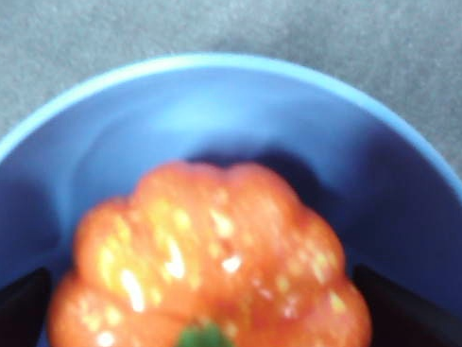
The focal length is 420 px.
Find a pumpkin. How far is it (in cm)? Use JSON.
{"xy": [208, 284], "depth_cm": 9.4}
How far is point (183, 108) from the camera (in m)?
0.125
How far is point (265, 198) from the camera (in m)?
0.101
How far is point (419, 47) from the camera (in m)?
0.157
